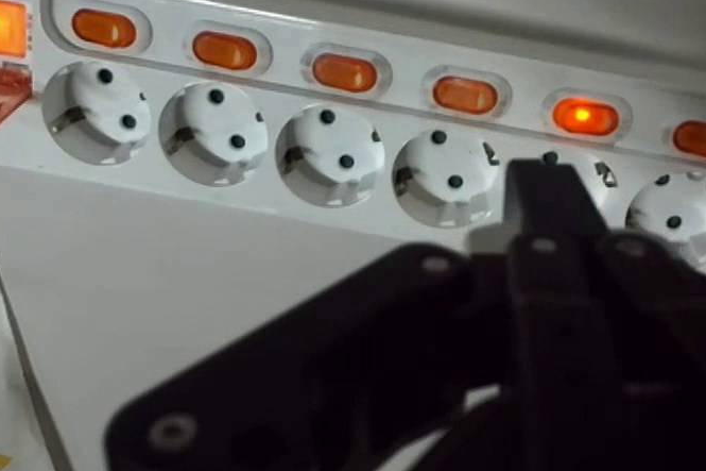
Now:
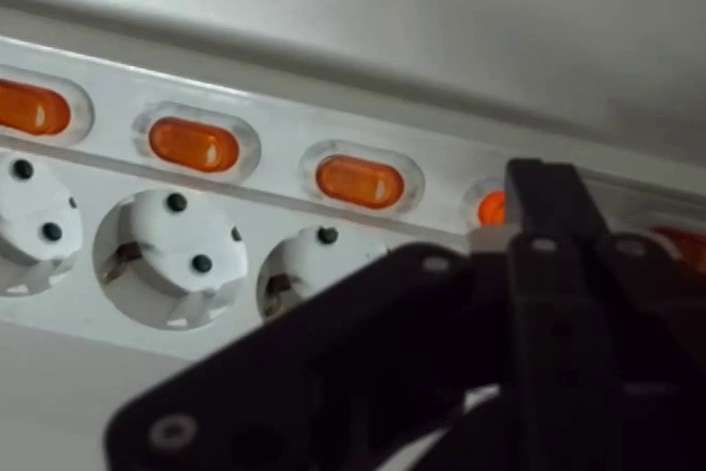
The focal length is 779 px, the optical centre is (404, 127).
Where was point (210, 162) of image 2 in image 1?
[357, 84]
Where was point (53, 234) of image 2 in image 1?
[238, 143]
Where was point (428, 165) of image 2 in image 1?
[515, 81]
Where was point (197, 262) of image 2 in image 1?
[343, 160]
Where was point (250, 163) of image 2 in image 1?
[384, 84]
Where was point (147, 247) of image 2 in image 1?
[306, 150]
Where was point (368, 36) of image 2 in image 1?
out of view
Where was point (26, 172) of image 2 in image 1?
[218, 99]
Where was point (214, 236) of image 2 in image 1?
[357, 140]
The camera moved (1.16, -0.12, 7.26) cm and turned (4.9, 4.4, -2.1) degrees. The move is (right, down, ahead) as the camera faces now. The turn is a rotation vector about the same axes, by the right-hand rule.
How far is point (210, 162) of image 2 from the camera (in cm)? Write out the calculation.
Same point in image 1: (357, 84)
Lens distortion: small
With the camera's turn undone = (357, 84) rotated by (-4.9, -4.4, 2.1) degrees = (297, 148)
Parallax in x = 297 − 210 = 87 px
Pixels from centre = 297 − 404 = -107 px
Depth = (focal length × move right − pixels from centre × move ahead) ÷ parallax = (779 × 1.16 − (-107) × 7.26) ÷ 87 = (903.64 − (-776.82)) ÷ 87 = 1680.46 ÷ 87 = 19.3 cm
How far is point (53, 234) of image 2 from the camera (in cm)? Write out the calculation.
Same point in image 1: (238, 143)
Lens distortion: small
With the camera's turn undone = (238, 143) rotated by (-4.9, -4.4, 2.1) degrees = (172, 204)
Parallax in x = 172 − 53 = 119 px
Pixels from centre = 172 − 404 = -232 px
Depth = (focal length × move right − pixels from centre × move ahead) ÷ parallax = (779 × 1.16 − (-232) × 7.26) ÷ 119 = (903.64 − (-1684.32)) ÷ 119 = 2587.96 ÷ 119 = 21.7 cm
